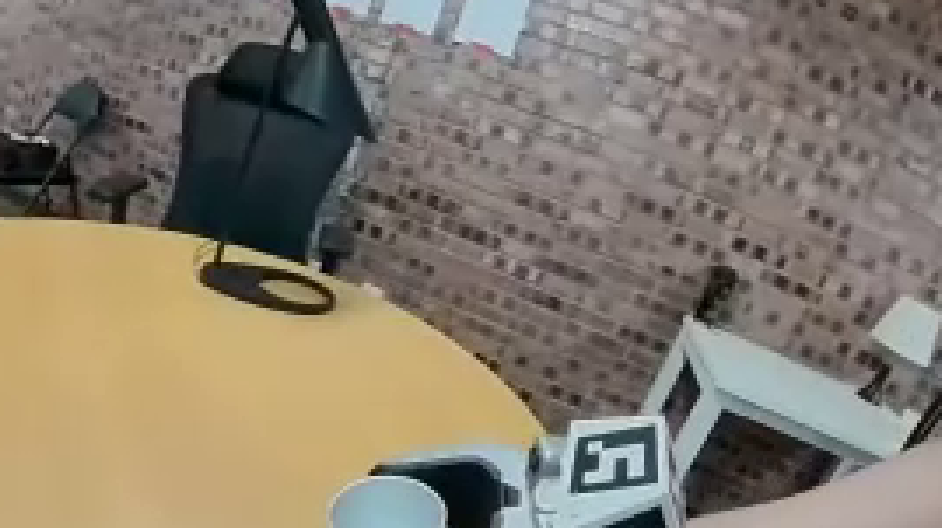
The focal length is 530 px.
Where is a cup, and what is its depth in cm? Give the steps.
Position in the image: (386, 519)
Edges: (330, 519), (446, 519)
Size in the image = 446 − 330 = 116 px
Physical size ≈ 7.9 cm
Depth = focal length × physical size / size in the image = 530 × 7.9 / 116 = 36.1 cm
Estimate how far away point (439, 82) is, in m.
1.689
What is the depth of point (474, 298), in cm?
185.2
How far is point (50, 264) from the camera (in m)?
0.629
